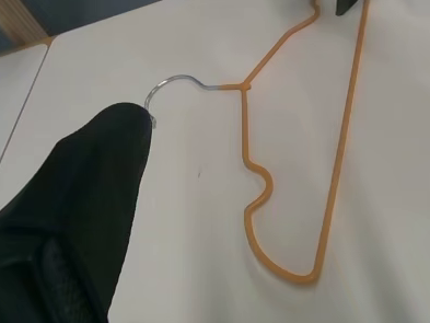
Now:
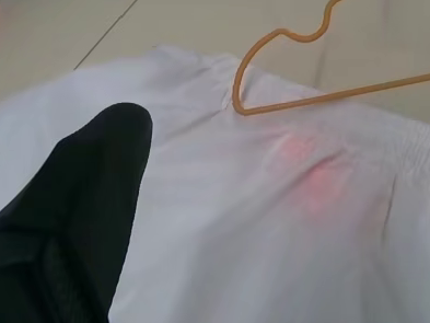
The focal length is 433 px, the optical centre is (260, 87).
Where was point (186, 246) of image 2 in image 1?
out of view
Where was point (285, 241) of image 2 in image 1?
out of view
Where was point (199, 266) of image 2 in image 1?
out of view
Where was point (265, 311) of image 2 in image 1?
out of view
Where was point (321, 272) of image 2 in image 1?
out of view
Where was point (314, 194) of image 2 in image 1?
out of view
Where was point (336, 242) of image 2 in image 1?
out of view
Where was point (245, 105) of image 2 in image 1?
out of view
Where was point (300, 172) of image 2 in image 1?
out of view
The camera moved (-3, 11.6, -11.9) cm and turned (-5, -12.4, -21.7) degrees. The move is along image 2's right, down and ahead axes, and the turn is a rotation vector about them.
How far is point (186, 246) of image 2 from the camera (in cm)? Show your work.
Match in image 1: out of view, so can't triangulate
Depth: about 24.0 cm
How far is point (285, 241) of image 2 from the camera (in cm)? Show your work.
Match in image 1: out of view, so can't triangulate
Depth: about 23.3 cm
